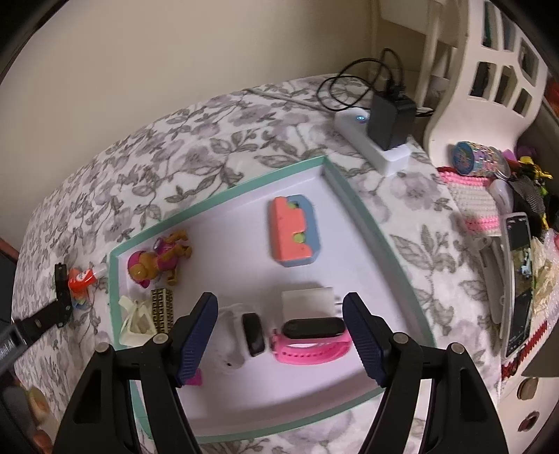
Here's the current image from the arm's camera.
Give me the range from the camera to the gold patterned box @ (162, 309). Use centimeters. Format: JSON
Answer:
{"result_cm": 18.7}
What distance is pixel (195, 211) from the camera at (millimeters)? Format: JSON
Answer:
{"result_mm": 224}
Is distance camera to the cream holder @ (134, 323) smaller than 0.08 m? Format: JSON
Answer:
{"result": false}
